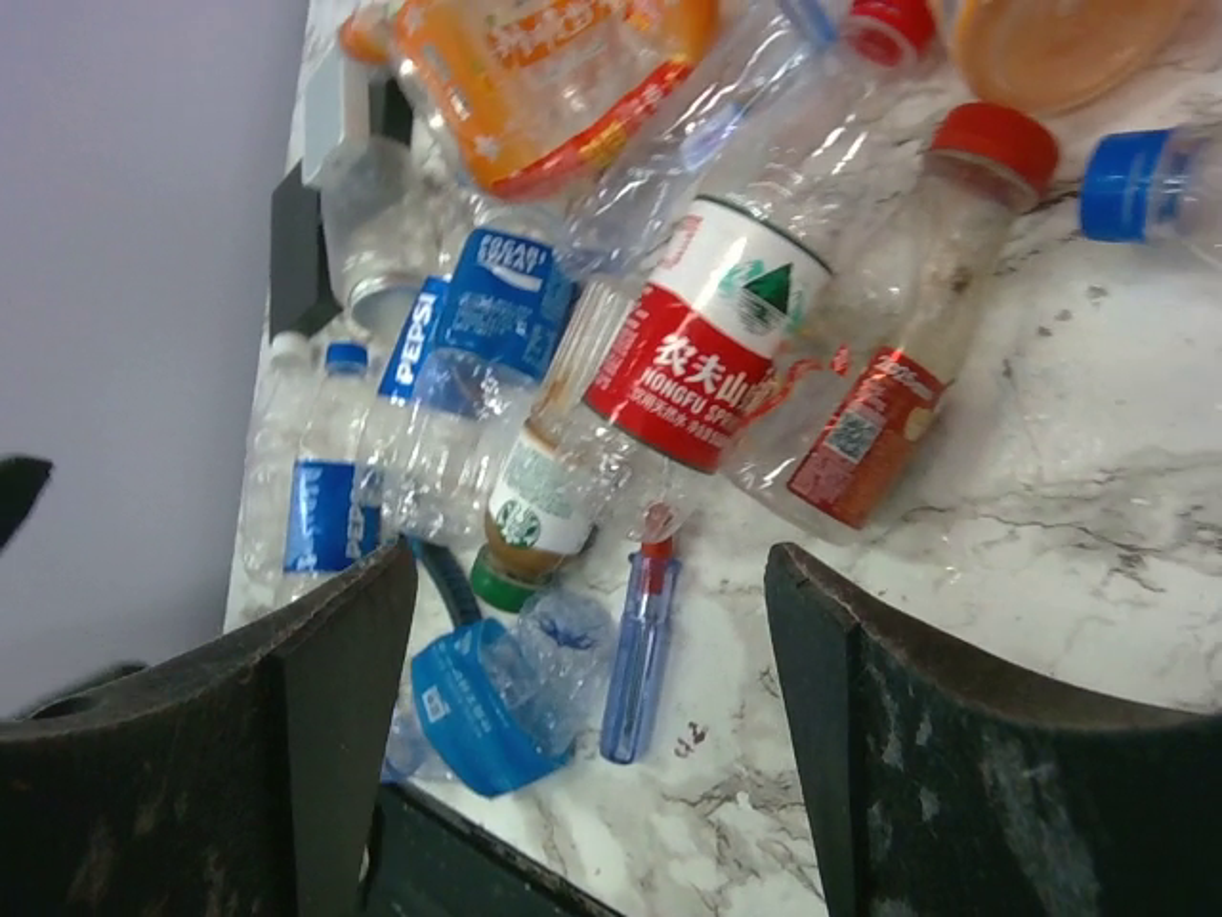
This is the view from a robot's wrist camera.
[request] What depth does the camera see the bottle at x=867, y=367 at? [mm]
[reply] Depth: 239 mm.
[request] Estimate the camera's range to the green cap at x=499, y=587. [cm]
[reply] 37.3 cm, roughly.
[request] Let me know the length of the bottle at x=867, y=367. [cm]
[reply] 14.6 cm end to end.
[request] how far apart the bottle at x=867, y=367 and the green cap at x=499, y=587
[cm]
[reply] Straight line: 21.3 cm.
